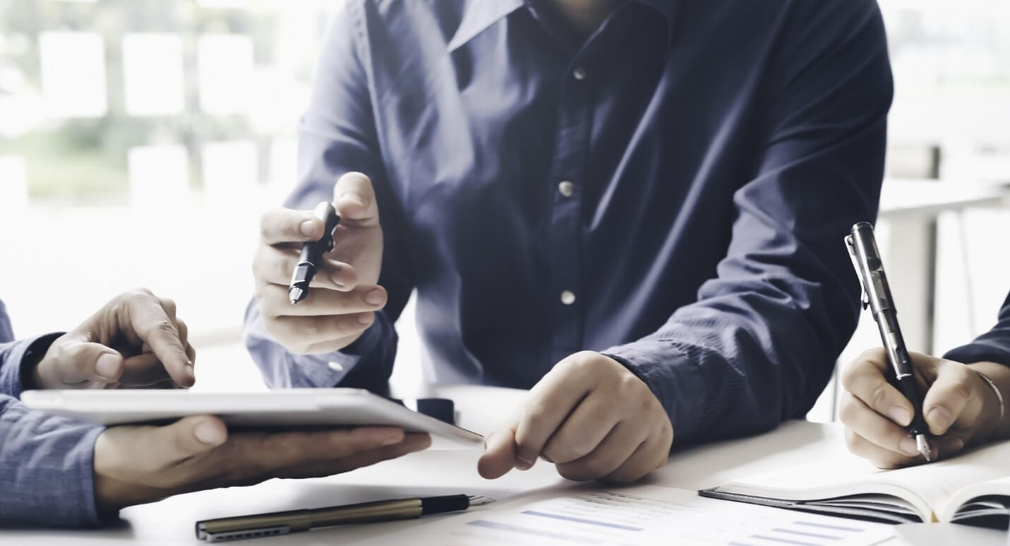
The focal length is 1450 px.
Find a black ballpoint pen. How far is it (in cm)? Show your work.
Location: (888, 323)
Opposite edges: (857, 224), (930, 460)
Size in the image = sqrt((930 - 857)**2 + (460 - 224)**2) = 247 px
True size ~ 13.7 cm
Depth = focal length * true size / size in the image = 1450 * 13.7 / 247 = 80.4 cm
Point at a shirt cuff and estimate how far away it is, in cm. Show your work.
Location: (668, 381)
Opposite edges: (633, 342), (703, 422)
Size in the image = sqrt((703 - 633)**2 + (422 - 342)**2) = 106 px
True size ~ 6.2 cm
Depth = focal length * true size / size in the image = 1450 * 6.2 / 106 = 84.8 cm
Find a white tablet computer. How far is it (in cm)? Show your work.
Location: (248, 409)
Opposite edges: (21, 396), (482, 437)
Size in the image = sqrt((482 - 21)**2 + (437 - 396)**2) = 463 px
True size ~ 21.5 cm
Depth = focal length * true size / size in the image = 1450 * 21.5 / 463 = 67.3 cm
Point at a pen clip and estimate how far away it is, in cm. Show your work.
Location: (857, 272)
Opposite edges: (848, 236), (867, 306)
Size in the image = sqrt((867 - 848)**2 + (306 - 236)**2) = 73 px
True size ~ 4.2 cm
Depth = focal length * true size / size in the image = 1450 * 4.2 / 73 = 83.4 cm
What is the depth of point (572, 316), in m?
1.173
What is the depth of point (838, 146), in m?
1.039
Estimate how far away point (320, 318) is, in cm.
95.7
